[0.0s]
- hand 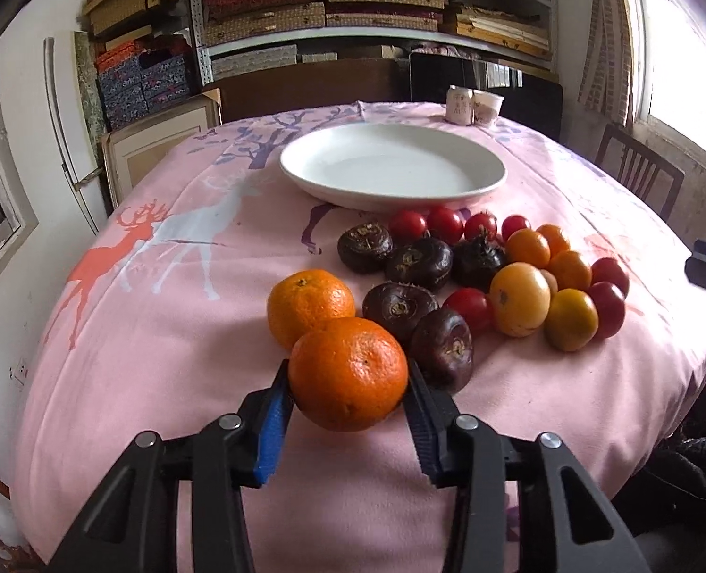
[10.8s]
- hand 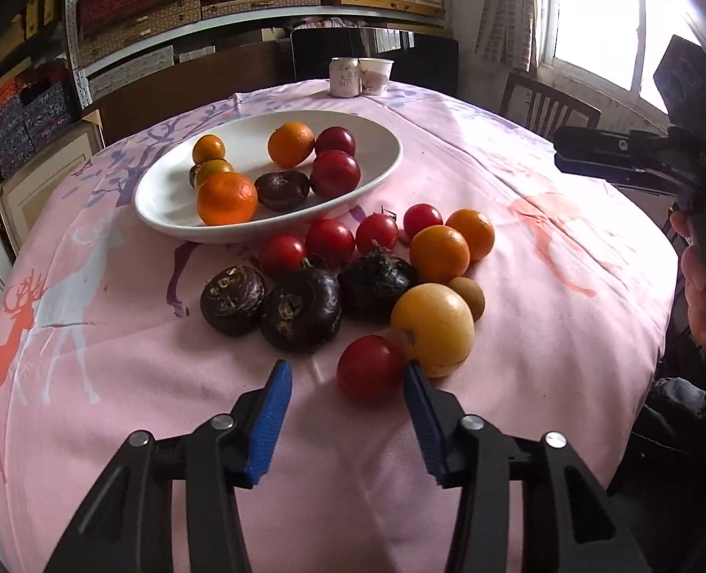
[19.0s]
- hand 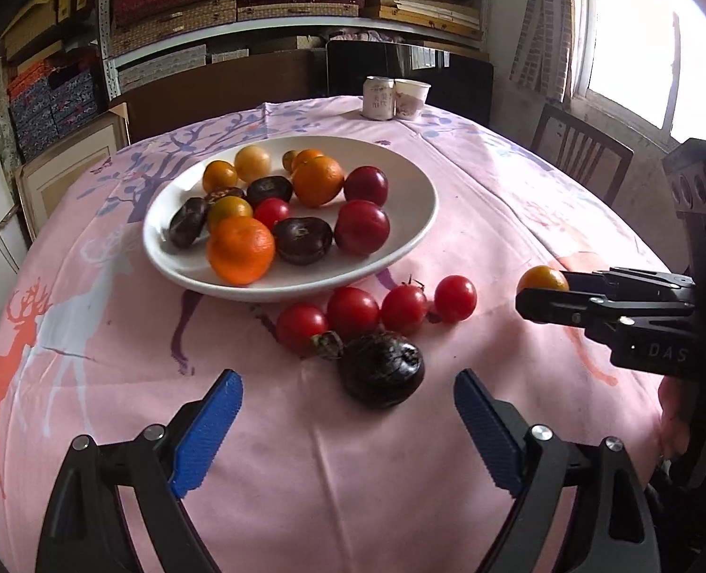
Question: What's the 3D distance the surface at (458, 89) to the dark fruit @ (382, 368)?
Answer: 158.6 cm

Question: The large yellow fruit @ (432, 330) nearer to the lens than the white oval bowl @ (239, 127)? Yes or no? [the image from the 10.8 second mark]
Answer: yes

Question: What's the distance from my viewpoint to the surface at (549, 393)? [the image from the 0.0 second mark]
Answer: 12.1 cm

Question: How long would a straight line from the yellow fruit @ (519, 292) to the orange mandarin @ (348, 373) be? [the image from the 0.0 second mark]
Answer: 10.8 cm

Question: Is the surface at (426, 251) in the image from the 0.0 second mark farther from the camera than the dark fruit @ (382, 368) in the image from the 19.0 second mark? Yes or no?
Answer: yes

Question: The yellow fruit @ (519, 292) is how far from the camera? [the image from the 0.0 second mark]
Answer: 14.1 cm

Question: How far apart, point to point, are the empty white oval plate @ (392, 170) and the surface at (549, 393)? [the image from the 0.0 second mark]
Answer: 28.9 cm

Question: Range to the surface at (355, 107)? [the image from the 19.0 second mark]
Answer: 57.2 cm

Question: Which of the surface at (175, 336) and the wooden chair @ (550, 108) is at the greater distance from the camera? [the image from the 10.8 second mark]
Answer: the wooden chair @ (550, 108)

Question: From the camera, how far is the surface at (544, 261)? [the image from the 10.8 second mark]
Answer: 19.2 cm

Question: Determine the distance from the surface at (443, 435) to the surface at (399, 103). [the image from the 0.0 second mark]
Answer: 83.9 cm

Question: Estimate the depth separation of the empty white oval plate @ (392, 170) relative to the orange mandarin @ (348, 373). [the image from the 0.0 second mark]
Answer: 23.1 cm

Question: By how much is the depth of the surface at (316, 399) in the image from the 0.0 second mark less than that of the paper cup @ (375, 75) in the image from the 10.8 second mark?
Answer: 39.6 cm

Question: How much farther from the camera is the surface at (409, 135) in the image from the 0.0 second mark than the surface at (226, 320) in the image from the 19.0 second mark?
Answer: 20.7 cm

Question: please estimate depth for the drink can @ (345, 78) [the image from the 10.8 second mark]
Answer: 48.1 cm

